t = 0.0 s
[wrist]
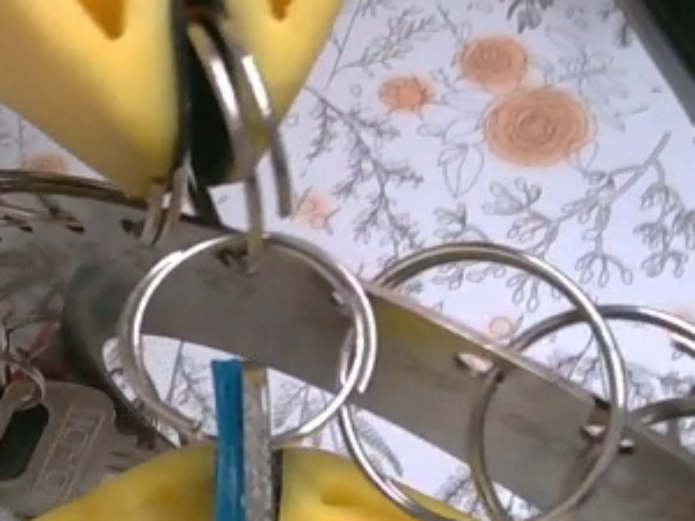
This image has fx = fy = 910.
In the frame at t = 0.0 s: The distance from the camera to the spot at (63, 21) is 64 mm.
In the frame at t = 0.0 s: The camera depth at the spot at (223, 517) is 69 mm.
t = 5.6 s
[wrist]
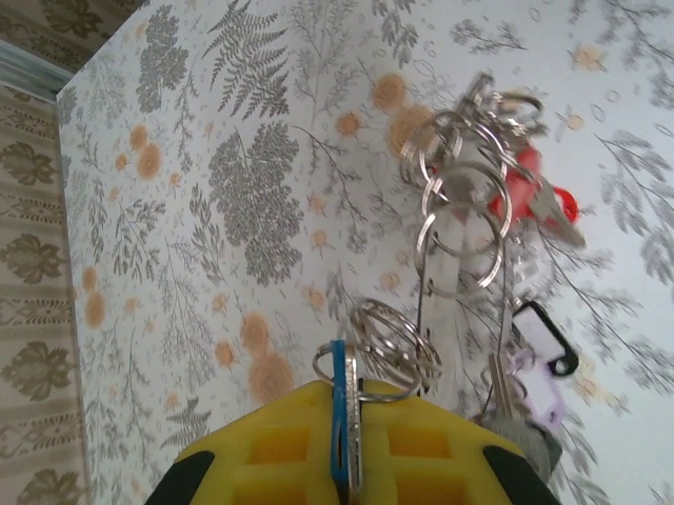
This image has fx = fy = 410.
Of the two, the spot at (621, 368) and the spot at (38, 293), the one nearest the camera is the spot at (621, 368).
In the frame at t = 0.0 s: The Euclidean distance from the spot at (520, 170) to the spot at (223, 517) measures 290 mm.
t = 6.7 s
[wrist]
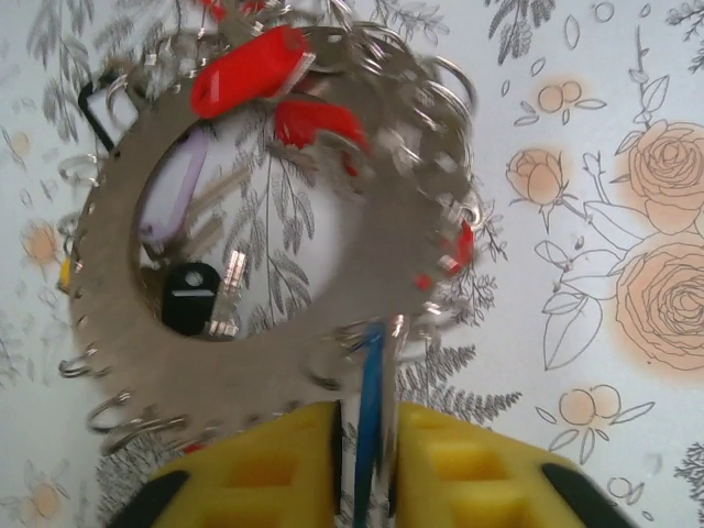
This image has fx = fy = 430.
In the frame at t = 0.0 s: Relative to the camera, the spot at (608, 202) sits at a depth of 330 mm.
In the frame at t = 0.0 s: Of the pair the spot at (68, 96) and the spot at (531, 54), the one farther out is the spot at (531, 54).
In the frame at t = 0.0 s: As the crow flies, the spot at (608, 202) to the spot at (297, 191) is 114 mm.
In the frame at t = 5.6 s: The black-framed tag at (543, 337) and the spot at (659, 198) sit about 96 mm from each other.
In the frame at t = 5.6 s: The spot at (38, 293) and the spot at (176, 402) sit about 269 mm from each other.
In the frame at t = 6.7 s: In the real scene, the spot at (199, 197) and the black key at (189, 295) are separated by 39 mm, point to point.
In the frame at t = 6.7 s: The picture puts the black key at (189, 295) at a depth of 154 mm.
